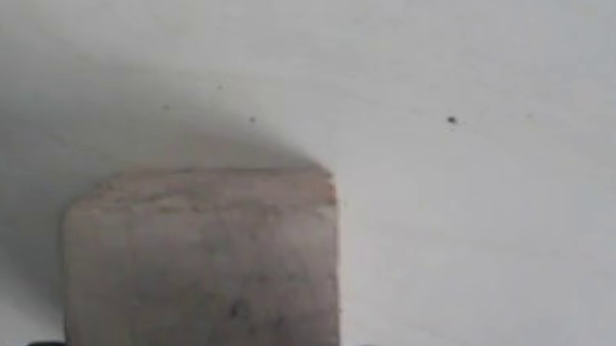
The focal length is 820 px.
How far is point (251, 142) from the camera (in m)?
0.148
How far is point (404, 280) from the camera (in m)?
0.148
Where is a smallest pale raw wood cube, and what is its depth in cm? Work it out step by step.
Pixel: (203, 285)
Endpoints: (69, 333), (338, 326)
Size in the image = √((338 - 69)² + (333 - 326)²) = 269 px
True size ≈ 3.6 cm
Depth = focal length · true size / size in the image = 820 · 3.6 / 269 = 11.0 cm
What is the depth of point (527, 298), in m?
0.145
